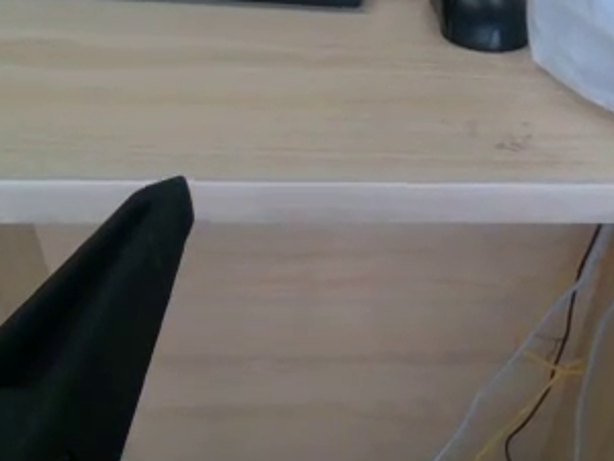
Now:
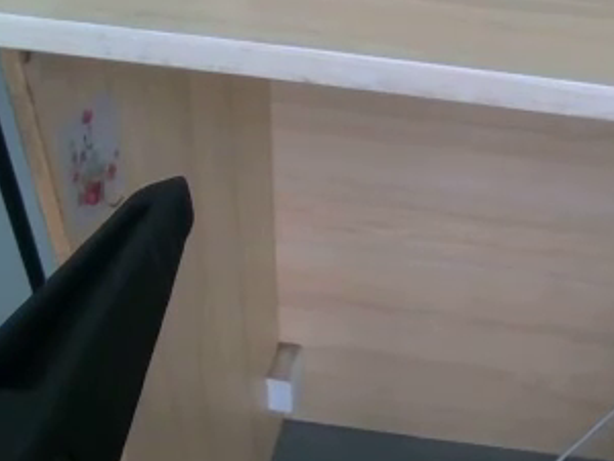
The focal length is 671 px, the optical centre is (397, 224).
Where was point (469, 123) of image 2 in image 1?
hidden
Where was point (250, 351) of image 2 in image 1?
hidden
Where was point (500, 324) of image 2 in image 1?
[328, 360]
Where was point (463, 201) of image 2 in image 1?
[258, 240]
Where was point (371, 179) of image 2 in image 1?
hidden
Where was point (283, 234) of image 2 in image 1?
hidden
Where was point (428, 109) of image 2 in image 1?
hidden
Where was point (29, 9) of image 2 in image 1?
out of view
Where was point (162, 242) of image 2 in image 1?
on the gripper
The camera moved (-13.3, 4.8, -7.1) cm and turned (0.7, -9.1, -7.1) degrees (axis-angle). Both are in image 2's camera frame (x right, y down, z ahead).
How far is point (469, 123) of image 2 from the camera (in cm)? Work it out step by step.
Same point in image 1: hidden, so can't triangulate
Estimated depth ≈ 85.3 cm
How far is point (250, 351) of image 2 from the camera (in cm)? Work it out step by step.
Same point in image 1: hidden, so can't triangulate
Estimated depth ≈ 97.5 cm
